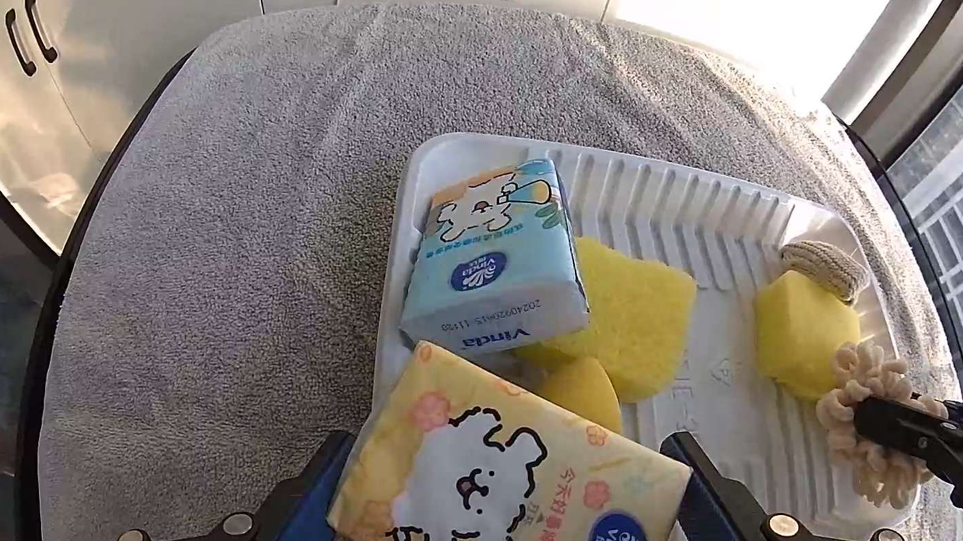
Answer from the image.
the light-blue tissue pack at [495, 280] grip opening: 2.1 inches
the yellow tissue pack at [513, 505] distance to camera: 3.3 inches
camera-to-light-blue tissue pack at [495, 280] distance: 4.8 inches
